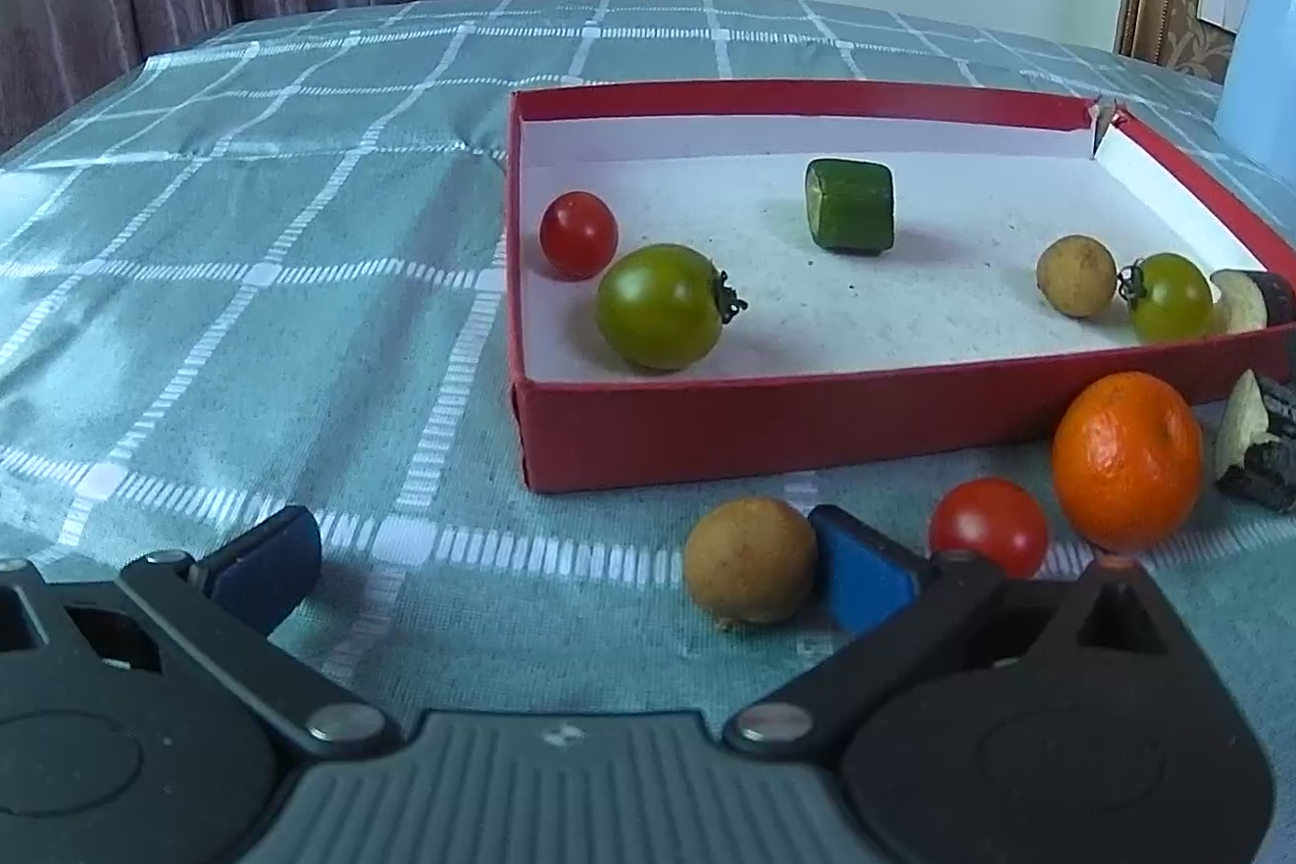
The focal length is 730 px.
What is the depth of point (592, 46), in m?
0.47
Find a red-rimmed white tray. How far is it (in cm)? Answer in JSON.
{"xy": [933, 345], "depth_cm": 20.5}
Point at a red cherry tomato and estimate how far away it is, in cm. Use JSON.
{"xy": [993, 518], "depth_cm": 13.0}
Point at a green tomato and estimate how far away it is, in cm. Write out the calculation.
Pixel: (667, 305)
Edge pixels: (614, 263), (711, 349)
Apparent span = √((711 − 614)² + (349 − 263)²) = 130 px
True span ≈ 3.5 cm
Depth = focal length × true span ÷ apparent span = 730 × 3.5 ÷ 130 = 19.7 cm
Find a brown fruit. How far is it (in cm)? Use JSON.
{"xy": [754, 548], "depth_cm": 12.7}
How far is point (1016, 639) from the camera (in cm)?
7.9
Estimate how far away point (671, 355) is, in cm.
19.1
